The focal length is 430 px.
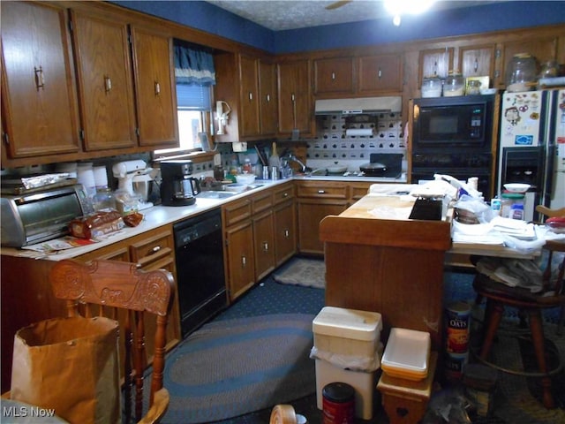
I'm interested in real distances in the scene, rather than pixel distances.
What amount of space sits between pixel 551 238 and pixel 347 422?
1.30 metres

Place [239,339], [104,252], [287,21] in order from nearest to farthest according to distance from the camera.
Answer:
[104,252], [239,339], [287,21]

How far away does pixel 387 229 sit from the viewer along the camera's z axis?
200 cm

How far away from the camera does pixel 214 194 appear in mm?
3654

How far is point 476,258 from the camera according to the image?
260cm

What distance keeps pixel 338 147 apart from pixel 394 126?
0.67 meters

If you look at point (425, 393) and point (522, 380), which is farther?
point (522, 380)

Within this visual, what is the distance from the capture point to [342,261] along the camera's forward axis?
215cm

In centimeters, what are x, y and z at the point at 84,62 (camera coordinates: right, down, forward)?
(-114, -86, 249)

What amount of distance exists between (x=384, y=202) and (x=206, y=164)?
2.16 metres

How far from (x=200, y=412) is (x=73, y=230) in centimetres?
117

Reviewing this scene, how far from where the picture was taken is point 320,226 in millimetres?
2107

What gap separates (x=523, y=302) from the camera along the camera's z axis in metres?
2.13

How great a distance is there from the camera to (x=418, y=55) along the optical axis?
4.27 metres

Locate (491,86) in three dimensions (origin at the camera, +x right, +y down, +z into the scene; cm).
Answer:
(196, -118, 405)

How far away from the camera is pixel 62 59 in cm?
236

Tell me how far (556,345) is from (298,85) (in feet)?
11.2

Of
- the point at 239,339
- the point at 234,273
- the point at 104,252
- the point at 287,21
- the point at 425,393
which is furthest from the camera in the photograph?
the point at 287,21

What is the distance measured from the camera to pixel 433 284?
6.55 ft

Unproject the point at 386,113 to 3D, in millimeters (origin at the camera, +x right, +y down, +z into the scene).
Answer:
(1102, -1046, 4586)

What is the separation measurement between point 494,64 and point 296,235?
2545 mm

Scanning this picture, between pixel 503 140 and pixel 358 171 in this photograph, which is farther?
pixel 358 171
